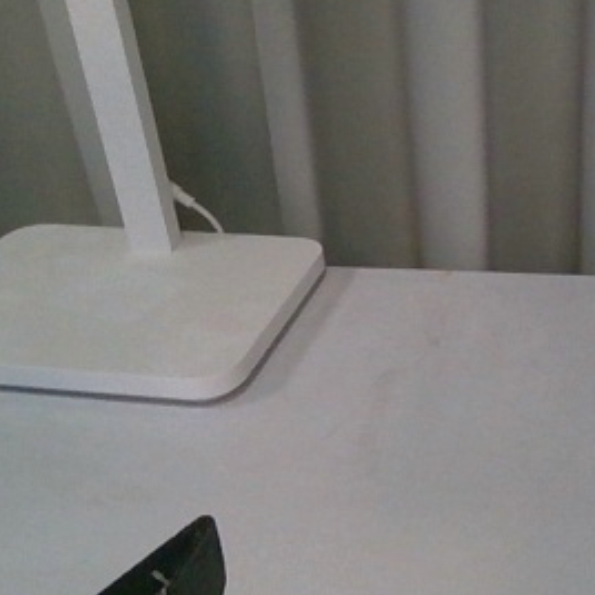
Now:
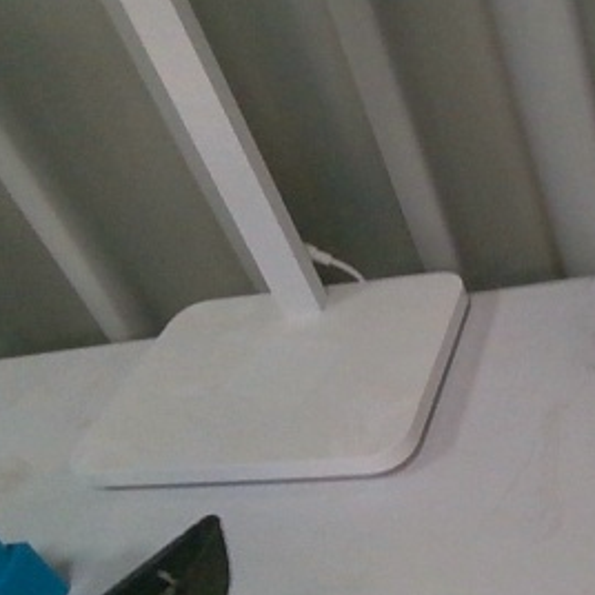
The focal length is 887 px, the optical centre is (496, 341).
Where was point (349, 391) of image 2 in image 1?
[184, 322]
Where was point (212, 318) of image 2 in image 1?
[49, 240]
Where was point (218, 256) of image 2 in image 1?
[71, 187]
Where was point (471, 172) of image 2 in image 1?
[351, 152]
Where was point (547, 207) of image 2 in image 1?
[418, 202]
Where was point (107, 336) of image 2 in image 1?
out of view
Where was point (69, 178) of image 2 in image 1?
out of view
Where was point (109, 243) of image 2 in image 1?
out of view
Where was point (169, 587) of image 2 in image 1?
on the gripper
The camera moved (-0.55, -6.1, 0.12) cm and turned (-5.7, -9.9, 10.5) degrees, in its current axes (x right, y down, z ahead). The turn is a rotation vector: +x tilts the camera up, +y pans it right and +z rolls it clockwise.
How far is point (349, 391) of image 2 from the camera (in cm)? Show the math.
In image 1: (184, 322)
Lens distortion: small
Without the rotation = (184, 322) rotated by (5.7, 9.9, -10.5) degrees = (340, 278)
Disparity in y = 278 - 391 = -113 px
Pixels from centre = 278 - 341 = -63 px
Depth = (focal length * move down - pixels from centre * move ahead) / disparity = (887 * (-6.1) - (-63) * 0.12) / (-113) = (-5410.7 - (-7.56)) / (-113) = -5403.14 / (-113) = 47.8 cm
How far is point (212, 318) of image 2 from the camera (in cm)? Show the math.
In image 1: (49, 240)
Lens distortion: small
Without the rotation = (49, 240) rotated by (5.7, 9.9, -10.5) degrees = (205, 225)
Disparity in y = 225 - 318 = -93 px
Pixels from centre = 225 - 341 = -116 px
Depth = (focal length * move down - pixels from centre * move ahead) / disparity = (887 * (-6.1) - (-116) * 0.12) / (-93) = (-5410.7 - (-13.92)) / (-93) = -5396.78 / (-93) = 58.0 cm
